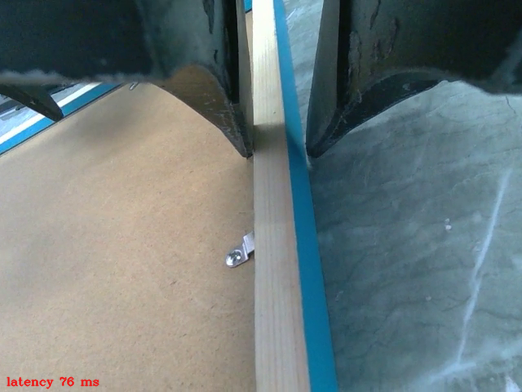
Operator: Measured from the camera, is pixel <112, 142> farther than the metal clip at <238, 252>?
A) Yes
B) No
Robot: A
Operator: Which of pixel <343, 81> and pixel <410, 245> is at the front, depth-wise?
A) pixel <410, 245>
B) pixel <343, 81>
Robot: B
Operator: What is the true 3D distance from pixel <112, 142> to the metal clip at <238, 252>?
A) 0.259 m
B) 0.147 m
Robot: B
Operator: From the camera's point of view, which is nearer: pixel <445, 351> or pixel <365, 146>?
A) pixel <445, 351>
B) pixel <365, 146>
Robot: A
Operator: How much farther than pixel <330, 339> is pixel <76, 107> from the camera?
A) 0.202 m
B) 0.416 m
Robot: A
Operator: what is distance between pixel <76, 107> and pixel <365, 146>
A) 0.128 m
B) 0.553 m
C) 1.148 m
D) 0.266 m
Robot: D
